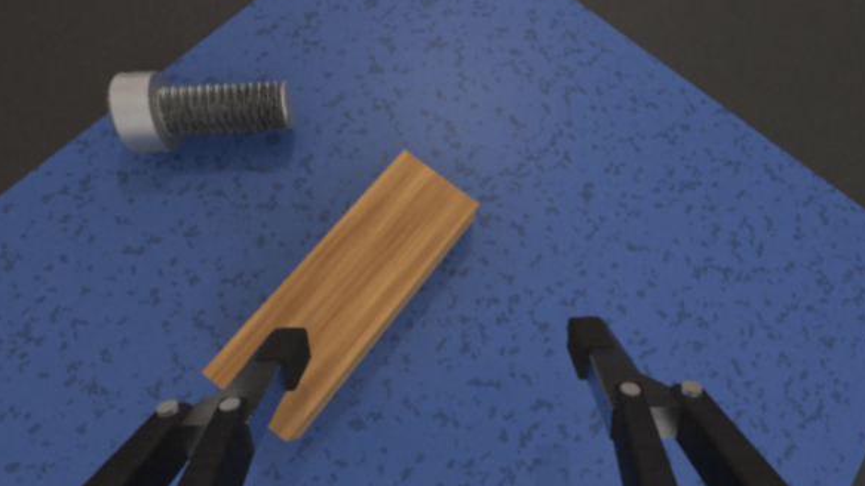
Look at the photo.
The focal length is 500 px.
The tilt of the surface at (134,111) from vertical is 59°.
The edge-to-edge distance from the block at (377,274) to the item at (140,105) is 44 mm.
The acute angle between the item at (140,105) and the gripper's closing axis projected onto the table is 5°.
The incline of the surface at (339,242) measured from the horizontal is 0°.
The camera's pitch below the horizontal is 73°.
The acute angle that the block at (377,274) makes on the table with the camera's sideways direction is 52°.
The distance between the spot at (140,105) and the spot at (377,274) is 108 mm.
